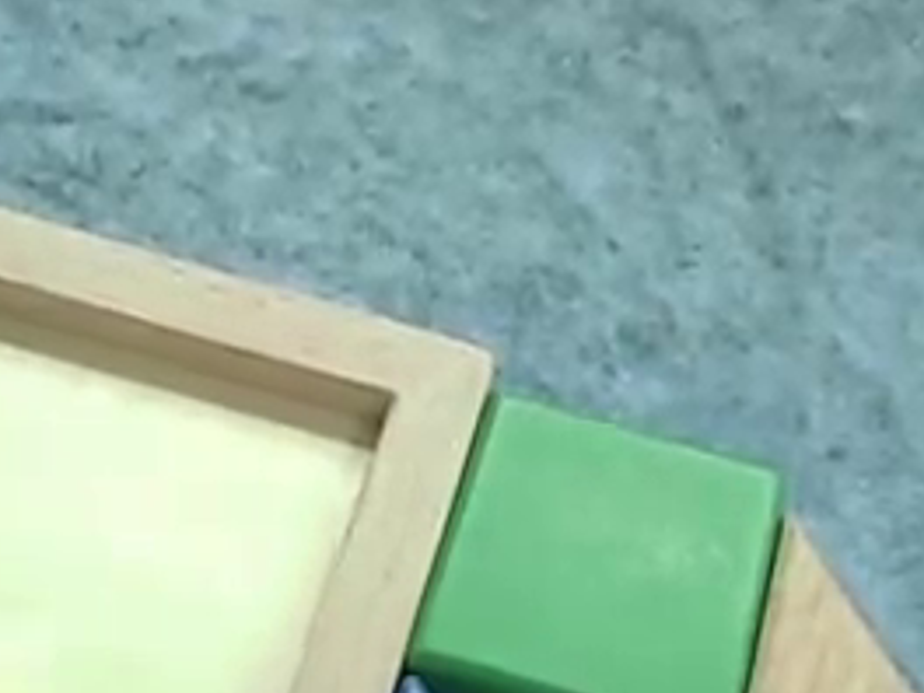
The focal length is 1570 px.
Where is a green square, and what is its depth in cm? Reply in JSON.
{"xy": [600, 579], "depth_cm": 17.2}
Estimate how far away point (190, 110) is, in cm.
20.5
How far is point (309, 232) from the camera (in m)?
0.199
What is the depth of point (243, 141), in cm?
20.4
